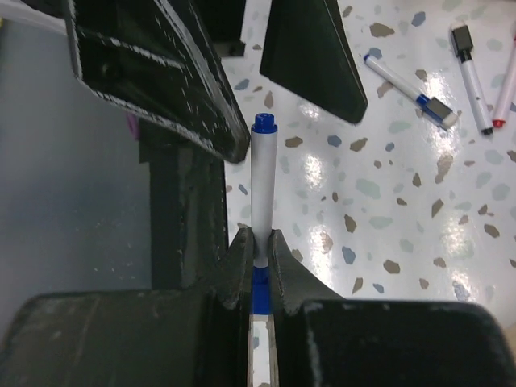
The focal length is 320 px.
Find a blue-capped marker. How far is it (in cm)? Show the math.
Pixel: (432, 106)
Edge pixels: (365, 56), (453, 123)
Span in the image = √((453 - 365)² + (123 - 56)²) = 111 px
Actual span ≈ 11.1 cm
Distance = focal length × actual span / span in the image = 320 × 11.1 / 111 = 32.0 cm
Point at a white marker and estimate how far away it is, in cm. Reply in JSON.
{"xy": [264, 131], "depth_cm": 11.3}
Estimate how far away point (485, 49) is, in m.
0.292
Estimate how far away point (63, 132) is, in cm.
50.7
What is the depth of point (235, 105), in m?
0.105
